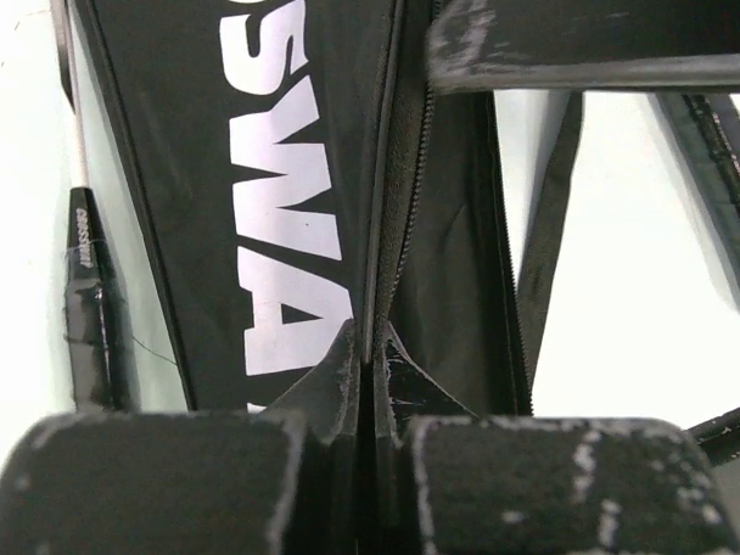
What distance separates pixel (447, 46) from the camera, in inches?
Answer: It's 4.1 inches away.
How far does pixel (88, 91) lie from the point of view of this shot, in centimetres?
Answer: Depth: 23.1 centimetres.
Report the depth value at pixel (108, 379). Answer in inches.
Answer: I'd estimate 8.3 inches.
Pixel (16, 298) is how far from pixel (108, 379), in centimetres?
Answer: Approximately 6.3 centimetres.
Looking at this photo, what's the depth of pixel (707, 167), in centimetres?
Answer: 25.0 centimetres, roughly.
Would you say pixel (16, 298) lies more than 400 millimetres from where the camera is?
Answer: no
